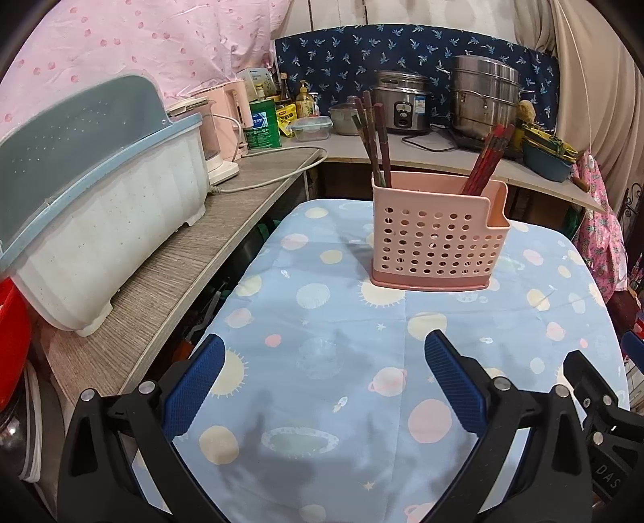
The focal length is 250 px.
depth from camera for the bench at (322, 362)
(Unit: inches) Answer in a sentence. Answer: Relative to the camera, the bench at (322, 362) sits at a depth of 10.3 inches.
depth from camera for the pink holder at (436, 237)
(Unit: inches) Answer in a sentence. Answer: Relative to the camera, the pink holder at (436, 237) sits at a depth of 10.7 inches.
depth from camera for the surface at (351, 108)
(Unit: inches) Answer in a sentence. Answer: Relative to the camera, the surface at (351, 108) sits at a depth of 30.3 inches.
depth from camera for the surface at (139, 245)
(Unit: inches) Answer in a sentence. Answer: Relative to the camera, the surface at (139, 245) sits at a depth of 10.9 inches.
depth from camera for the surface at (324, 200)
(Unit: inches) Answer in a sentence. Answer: Relative to the camera, the surface at (324, 200) sits at a depth of 21.7 inches.
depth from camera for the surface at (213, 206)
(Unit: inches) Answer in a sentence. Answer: Relative to the camera, the surface at (213, 206) sits at a depth of 17.6 inches.
